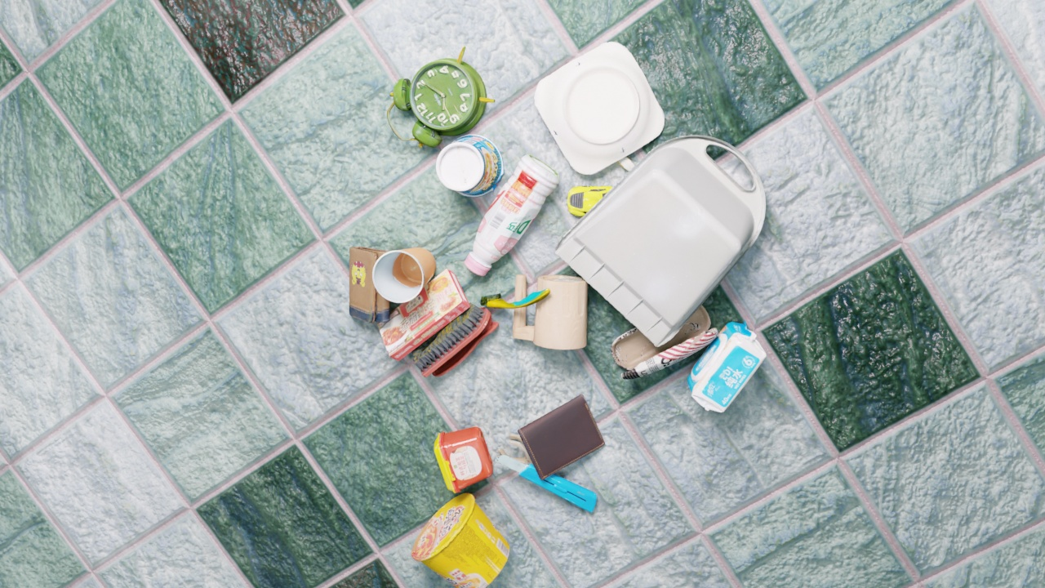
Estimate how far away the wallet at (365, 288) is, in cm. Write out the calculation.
Edge pixels: (369, 247), (369, 322)
Physical size across the line of sight ~ 11.9 cm
Size in the image = 322 - 247 = 75 px
Focal length ~ 750 px
Depth = focal length * physical size / size in the image = 750 * 11.9 / 75 = 119.0 cm
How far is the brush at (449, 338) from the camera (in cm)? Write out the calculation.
Edge pixels: (419, 370), (491, 314)
Physical size across the line of sight ~ 14.6 cm
Size in the image = sqrt((491 - 419)**2 + (370 - 314)**2) = 91 px
Depth = focal length * physical size / size in the image = 750 * 14.6 / 91 = 120.3 cm
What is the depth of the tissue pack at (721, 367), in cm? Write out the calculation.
Edge pixels: (753, 331), (697, 403)
Physical size across the line of sight ~ 13.8 cm
Size in the image = sqrt((753 - 697)**2 + (403 - 331)**2) = 91 px
Depth = focal length * physical size / size in the image = 750 * 13.8 / 91 = 113.7 cm
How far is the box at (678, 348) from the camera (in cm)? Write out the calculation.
Edge pixels: (614, 361), (710, 325)
Physical size across the line of sight ~ 15.9 cm
Size in the image = sqrt((710 - 614)**2 + (361 - 325)**2) = 103 px
Depth = focal length * physical size / size in the image = 750 * 15.9 / 103 = 115.8 cm
